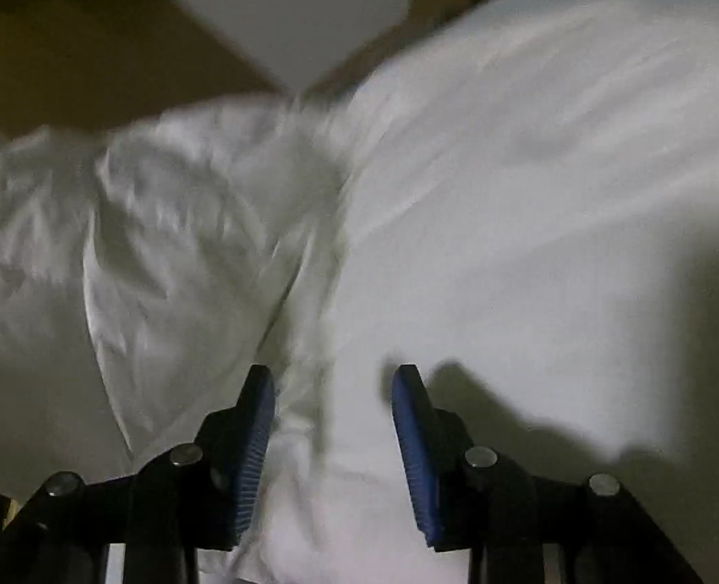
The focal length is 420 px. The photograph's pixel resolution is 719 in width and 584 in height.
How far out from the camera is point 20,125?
0.673 m

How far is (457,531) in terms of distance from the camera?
0.226 feet

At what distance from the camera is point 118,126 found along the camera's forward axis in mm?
938

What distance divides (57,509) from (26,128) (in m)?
1.037

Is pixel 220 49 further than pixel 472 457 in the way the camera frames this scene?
Yes

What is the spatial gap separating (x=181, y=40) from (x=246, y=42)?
0.328 m

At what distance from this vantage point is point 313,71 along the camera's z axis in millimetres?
1670

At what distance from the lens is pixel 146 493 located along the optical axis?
0.063 meters

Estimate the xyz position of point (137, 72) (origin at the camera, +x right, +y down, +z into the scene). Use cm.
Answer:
(-70.1, -70.1, 107.3)

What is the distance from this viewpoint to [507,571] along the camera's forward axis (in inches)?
2.01

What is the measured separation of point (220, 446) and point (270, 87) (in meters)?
1.932

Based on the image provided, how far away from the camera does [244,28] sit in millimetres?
1509

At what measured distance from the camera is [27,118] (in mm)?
695

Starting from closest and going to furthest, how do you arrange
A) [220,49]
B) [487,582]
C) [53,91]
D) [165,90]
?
[487,582], [53,91], [165,90], [220,49]

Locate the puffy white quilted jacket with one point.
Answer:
(541, 174)

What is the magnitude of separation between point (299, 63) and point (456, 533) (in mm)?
1905

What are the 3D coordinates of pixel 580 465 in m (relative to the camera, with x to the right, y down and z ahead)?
(0.065, 0.051, 0.103)

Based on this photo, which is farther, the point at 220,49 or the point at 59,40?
the point at 220,49
